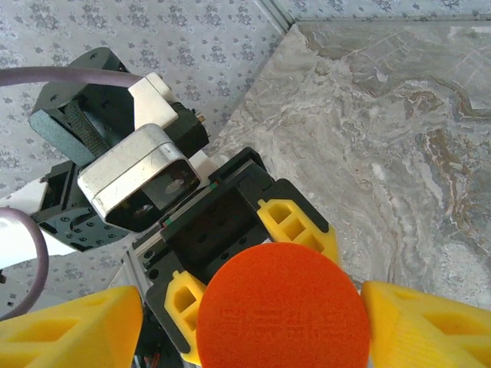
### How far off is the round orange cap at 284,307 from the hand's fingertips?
About 0.013m.

